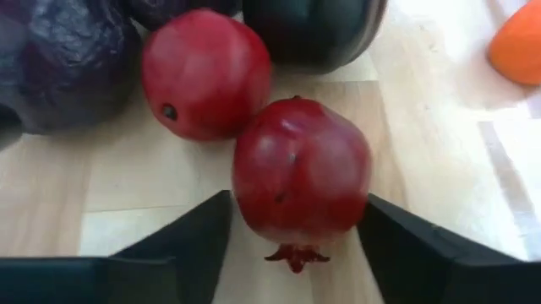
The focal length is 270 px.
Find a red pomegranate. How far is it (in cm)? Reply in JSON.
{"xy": [303, 160], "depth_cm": 7.6}
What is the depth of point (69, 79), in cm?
9.6
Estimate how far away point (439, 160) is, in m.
0.126
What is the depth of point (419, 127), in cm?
13.1
